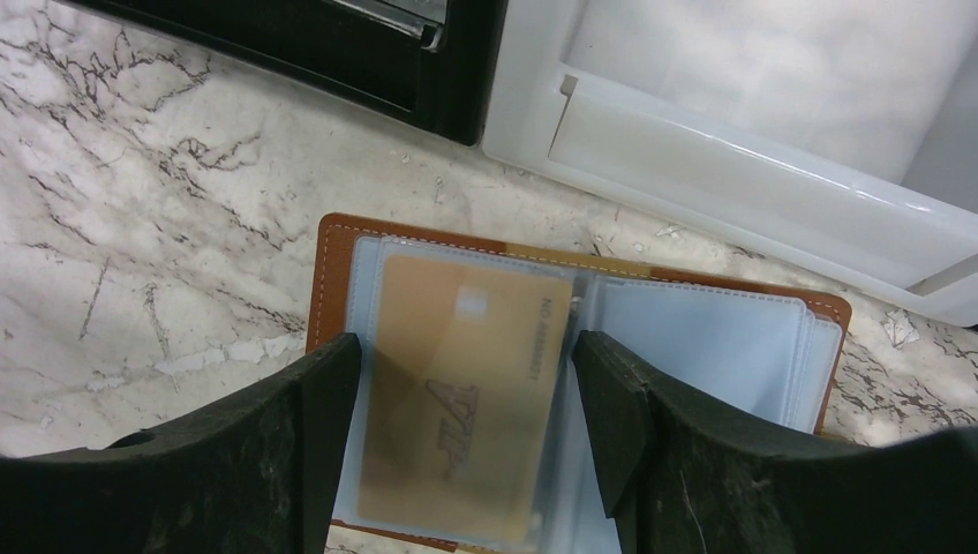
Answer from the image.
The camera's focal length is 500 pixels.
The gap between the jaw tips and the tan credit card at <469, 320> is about 7 millimetres.
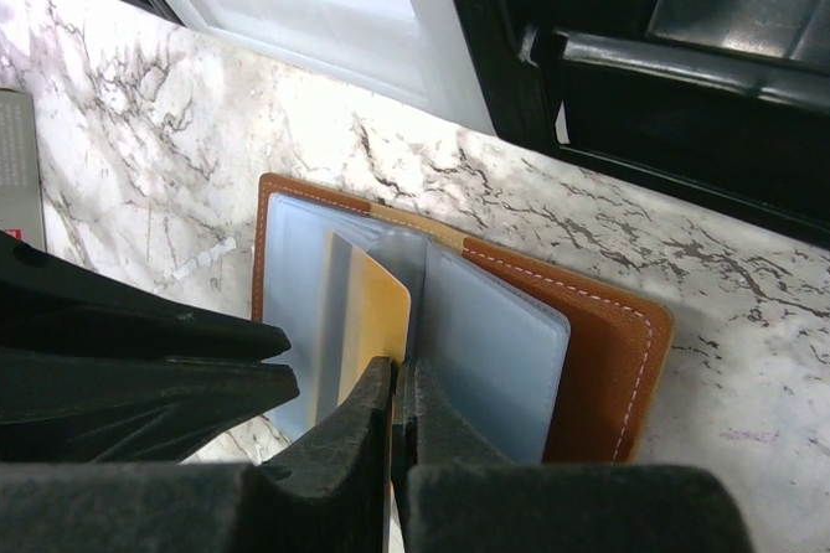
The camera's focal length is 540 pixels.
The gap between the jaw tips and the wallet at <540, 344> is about 42 millimetres.
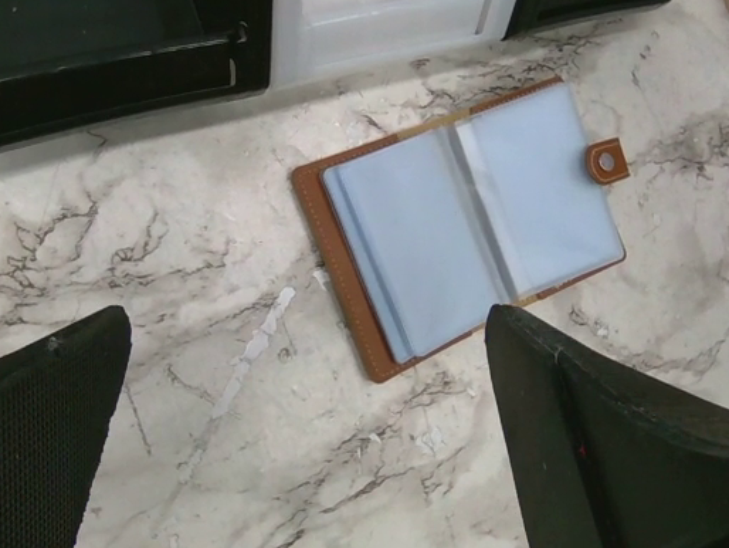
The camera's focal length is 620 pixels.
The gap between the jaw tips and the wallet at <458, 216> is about 162 millimetres.
